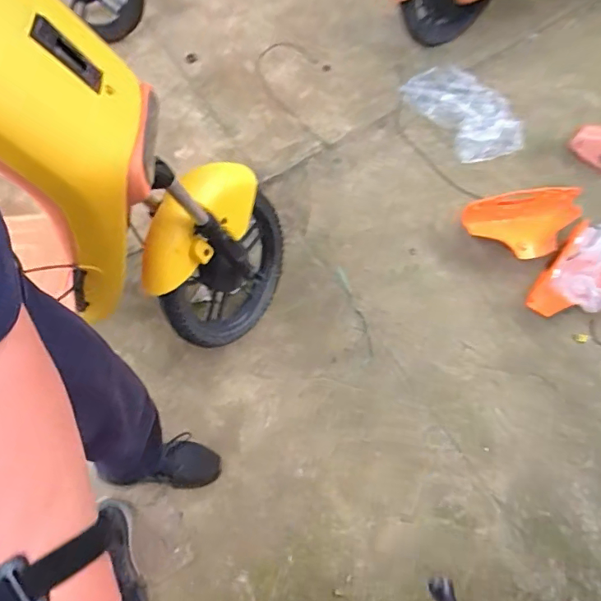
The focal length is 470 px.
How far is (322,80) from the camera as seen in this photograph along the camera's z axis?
1.59 meters

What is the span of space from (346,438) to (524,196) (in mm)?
789

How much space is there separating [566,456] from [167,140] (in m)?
1.43

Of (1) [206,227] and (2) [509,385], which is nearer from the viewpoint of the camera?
(1) [206,227]

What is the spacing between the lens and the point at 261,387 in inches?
47.25

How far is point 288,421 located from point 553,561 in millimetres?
655

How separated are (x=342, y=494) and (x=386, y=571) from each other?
18.2 cm

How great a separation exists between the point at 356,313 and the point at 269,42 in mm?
1178

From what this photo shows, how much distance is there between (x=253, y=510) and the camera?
1088 millimetres

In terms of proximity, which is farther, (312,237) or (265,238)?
(312,237)

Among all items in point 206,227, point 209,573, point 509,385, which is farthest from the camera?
point 509,385

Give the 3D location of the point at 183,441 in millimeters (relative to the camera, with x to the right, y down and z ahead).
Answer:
(-277, 336, 1103)

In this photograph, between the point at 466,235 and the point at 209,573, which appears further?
the point at 466,235

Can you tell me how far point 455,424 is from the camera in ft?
3.75

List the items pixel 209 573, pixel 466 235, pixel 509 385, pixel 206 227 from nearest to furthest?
pixel 206 227 < pixel 209 573 < pixel 509 385 < pixel 466 235

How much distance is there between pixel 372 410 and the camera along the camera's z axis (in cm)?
117.3

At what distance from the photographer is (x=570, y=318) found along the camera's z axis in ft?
3.99

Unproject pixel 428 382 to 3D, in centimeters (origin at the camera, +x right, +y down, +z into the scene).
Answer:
(32.7, 21.0, 119.2)

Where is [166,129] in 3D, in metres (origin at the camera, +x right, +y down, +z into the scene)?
(-0.436, -0.556, 1.522)

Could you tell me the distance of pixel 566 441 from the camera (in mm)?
1105

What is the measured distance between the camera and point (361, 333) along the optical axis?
4.082 ft

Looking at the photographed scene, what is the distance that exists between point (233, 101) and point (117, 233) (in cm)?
98.2

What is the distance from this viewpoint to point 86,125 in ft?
2.10
